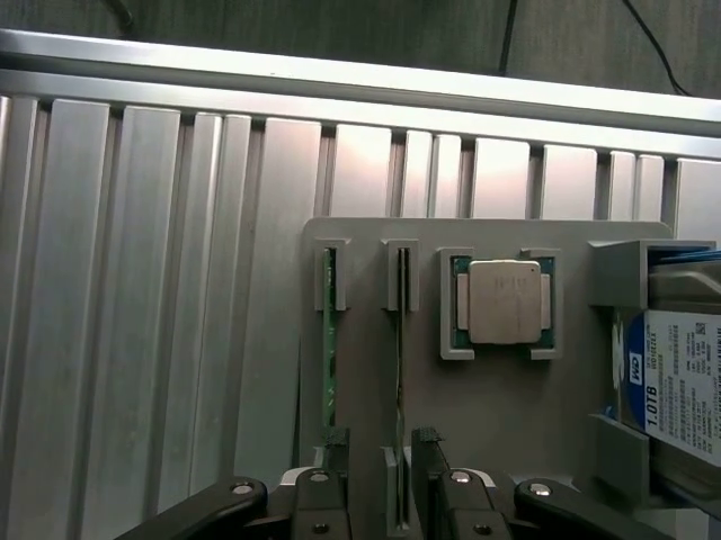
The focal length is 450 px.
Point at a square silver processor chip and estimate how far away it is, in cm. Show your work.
Location: (504, 287)
Endpoints: (505, 260), (505, 343)
Apparent size = 343 - 260 = 83 px
Real size ≈ 4.3 cm
Distance = focal length · real size / apparent size = 450 · 4.3 / 83 = 23.3 cm
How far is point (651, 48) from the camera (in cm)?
114.5
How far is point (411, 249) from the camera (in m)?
0.218
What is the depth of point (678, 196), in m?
0.256
